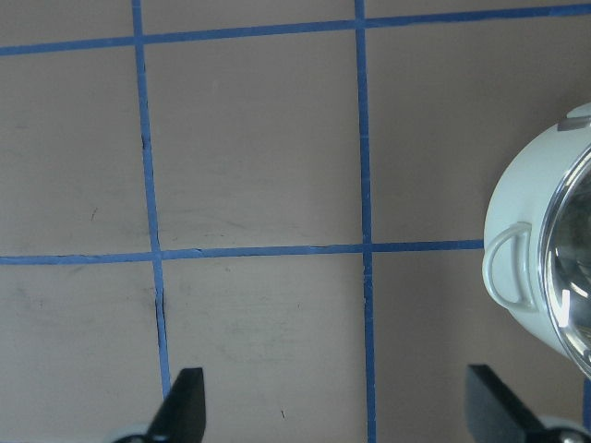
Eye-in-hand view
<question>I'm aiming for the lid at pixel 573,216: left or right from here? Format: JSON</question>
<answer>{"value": "right"}</answer>
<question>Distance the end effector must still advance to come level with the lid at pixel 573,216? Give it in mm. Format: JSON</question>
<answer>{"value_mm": 254}</answer>
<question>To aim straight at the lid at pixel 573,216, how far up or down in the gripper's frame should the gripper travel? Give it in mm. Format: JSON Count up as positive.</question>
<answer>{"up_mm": 37}</answer>
